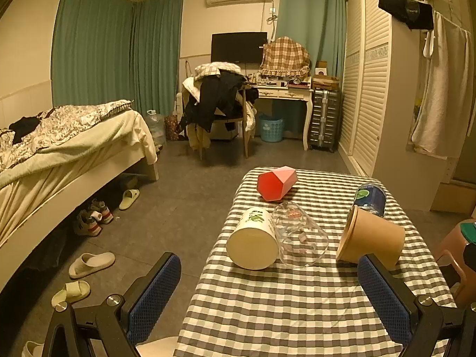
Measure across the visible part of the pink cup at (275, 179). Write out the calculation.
Physical span ≈ 6.1 cm
Endpoints: (272, 169), (282, 198)
Apparent span = √((282 − 272)² + (198 − 169)²) = 31 px
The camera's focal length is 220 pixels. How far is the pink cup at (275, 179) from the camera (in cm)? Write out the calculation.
Depth = focal length × physical span ÷ apparent span = 220 × 6.1 ÷ 31 = 43.3 cm
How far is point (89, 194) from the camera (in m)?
0.889
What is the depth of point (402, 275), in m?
0.270
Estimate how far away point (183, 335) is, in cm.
19.0
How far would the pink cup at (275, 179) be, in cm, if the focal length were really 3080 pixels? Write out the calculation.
Depth = focal length × physical span ÷ apparent span = 3080 × 6.1 ÷ 31 = 606.1 cm
